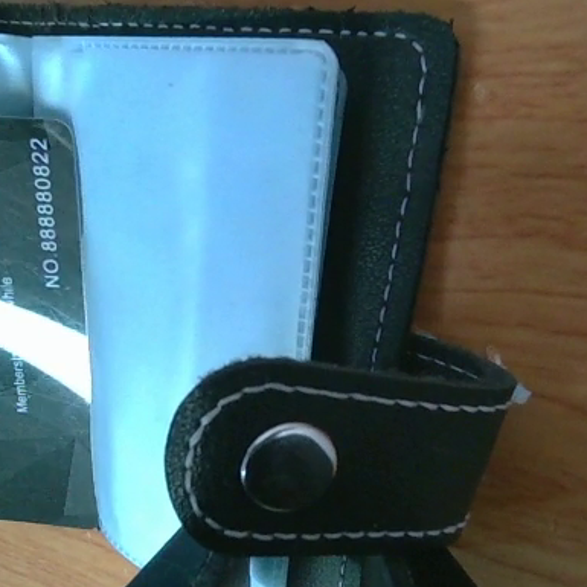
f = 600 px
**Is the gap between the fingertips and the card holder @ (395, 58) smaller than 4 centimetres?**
No.

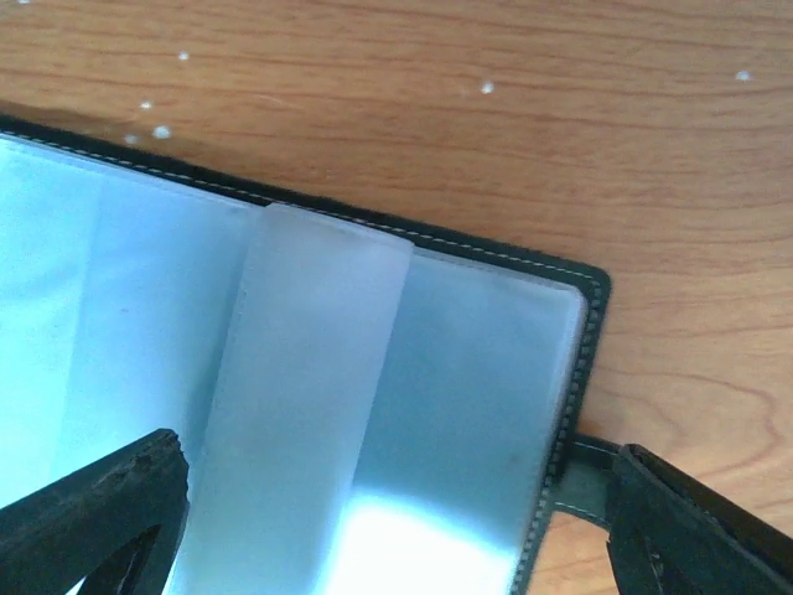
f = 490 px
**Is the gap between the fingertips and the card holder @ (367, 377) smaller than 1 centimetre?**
No.

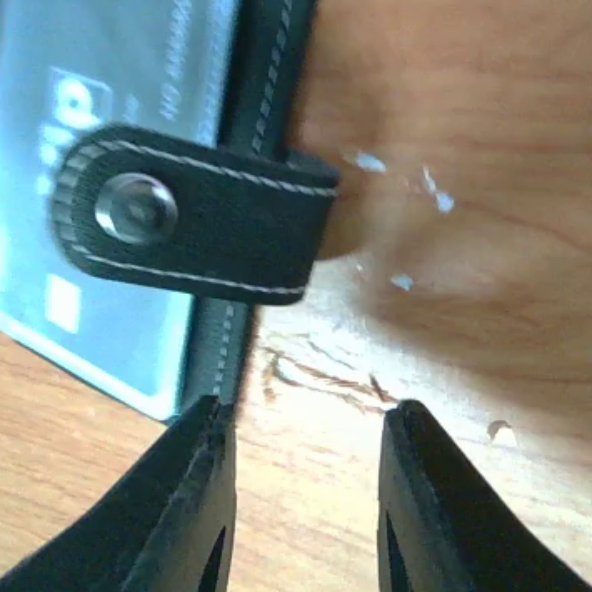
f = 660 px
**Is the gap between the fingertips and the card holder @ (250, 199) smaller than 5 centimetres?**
Yes.

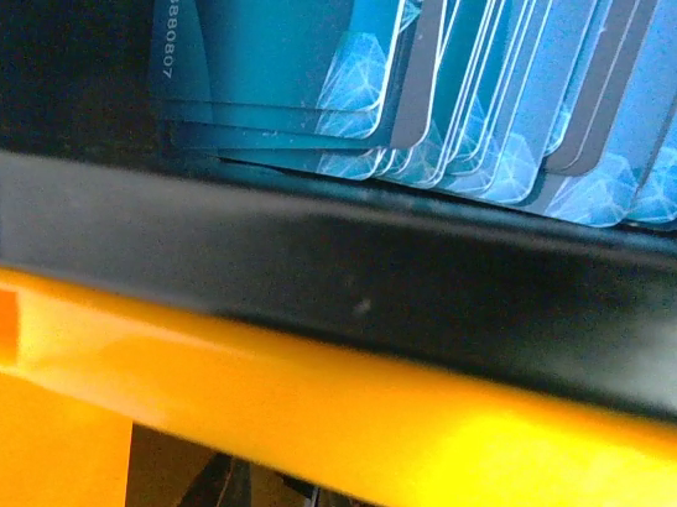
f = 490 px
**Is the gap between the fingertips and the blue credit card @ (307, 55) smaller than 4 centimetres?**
No.

